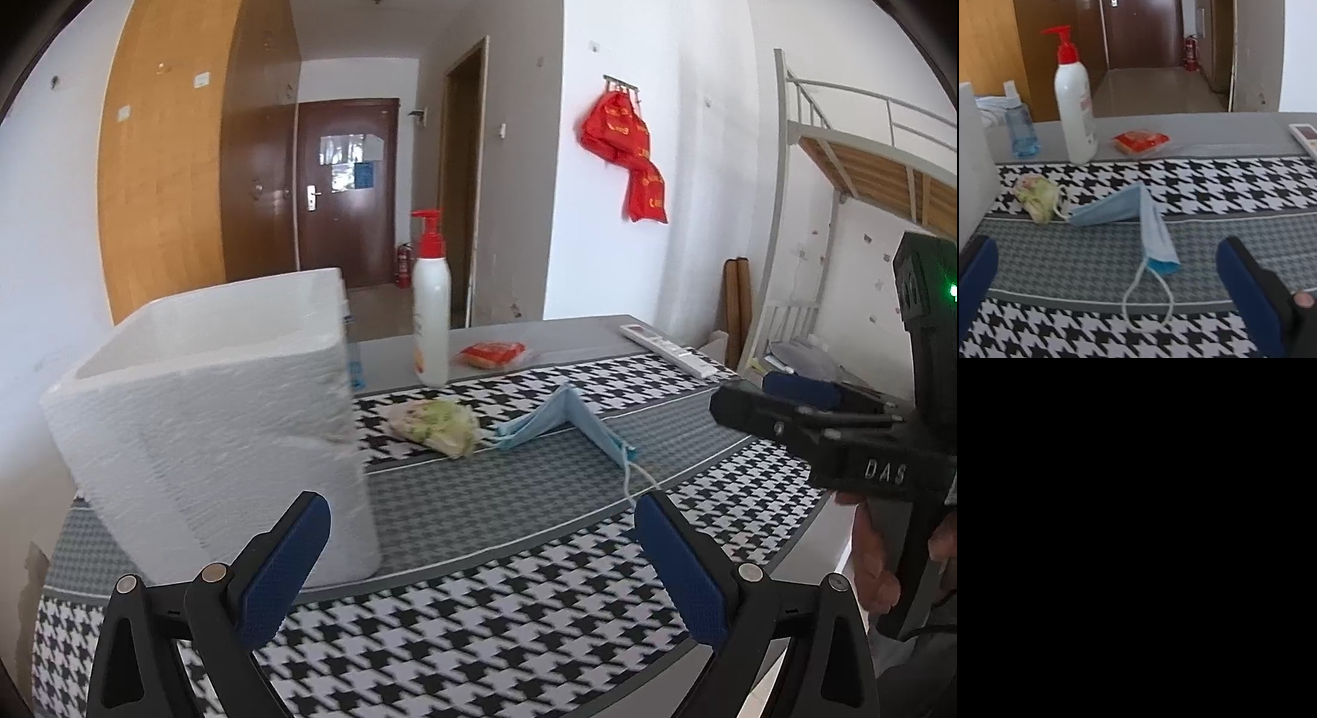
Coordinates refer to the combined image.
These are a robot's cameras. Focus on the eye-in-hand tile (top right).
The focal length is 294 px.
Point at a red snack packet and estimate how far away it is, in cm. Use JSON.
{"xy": [1142, 141], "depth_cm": 42.5}
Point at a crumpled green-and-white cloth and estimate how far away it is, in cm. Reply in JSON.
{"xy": [1038, 195], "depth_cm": 33.3}
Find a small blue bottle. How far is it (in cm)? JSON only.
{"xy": [1023, 129], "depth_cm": 45.4}
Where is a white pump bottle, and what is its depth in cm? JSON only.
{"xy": [1075, 115], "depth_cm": 39.6}
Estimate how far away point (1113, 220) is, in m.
0.316
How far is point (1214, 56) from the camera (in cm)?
256.8
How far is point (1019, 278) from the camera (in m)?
0.264
